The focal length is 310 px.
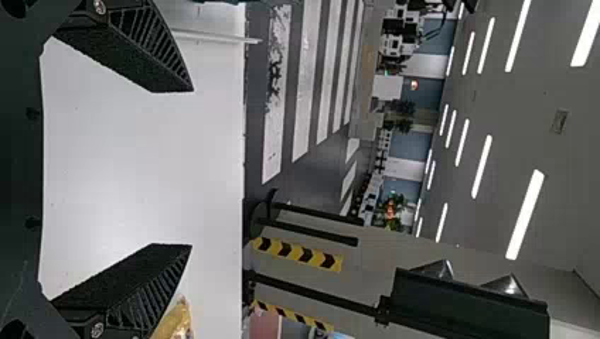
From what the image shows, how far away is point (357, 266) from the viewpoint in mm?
2466

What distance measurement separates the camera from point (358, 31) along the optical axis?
5.619 meters

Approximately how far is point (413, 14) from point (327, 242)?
8.194 meters

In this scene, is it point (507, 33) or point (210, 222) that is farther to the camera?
point (507, 33)

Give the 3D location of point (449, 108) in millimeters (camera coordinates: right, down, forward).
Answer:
(5405, -2182, 11078)

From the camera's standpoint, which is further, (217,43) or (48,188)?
(217,43)

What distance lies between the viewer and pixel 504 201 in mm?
4408

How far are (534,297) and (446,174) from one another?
738.1 centimetres

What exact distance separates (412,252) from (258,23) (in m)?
2.255

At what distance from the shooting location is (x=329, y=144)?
4940 mm

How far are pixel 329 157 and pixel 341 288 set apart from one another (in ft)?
9.405

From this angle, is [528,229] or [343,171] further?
[343,171]

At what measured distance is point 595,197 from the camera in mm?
2542

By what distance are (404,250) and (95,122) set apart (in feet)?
9.082

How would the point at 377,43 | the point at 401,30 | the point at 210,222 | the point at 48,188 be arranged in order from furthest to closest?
the point at 401,30 > the point at 377,43 > the point at 210,222 > the point at 48,188

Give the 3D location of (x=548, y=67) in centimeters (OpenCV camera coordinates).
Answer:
(313.0, -127.8, 383.4)

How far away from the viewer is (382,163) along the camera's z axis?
14.207 metres

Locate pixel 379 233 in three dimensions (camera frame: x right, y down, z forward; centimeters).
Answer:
(77.4, 64.0, 297.7)

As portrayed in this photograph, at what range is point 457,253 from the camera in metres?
2.738

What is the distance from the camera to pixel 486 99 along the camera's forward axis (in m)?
6.470

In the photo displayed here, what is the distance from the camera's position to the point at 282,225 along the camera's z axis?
2.554 m

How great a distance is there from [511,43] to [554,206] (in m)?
3.722

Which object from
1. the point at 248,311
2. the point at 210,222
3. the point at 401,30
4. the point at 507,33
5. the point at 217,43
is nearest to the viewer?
the point at 217,43
